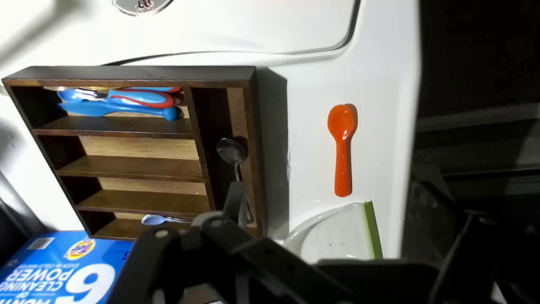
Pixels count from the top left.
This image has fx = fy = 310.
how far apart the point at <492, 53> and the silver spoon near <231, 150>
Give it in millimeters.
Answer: 1070
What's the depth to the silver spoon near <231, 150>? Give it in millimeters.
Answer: 427
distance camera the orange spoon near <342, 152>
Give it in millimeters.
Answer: 419
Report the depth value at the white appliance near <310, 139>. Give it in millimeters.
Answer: 431
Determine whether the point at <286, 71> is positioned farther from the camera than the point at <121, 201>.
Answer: No.
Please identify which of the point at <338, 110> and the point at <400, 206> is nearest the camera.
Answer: point at <338, 110>
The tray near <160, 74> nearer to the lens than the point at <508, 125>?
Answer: Yes.
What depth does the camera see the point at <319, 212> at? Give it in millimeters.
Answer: 503
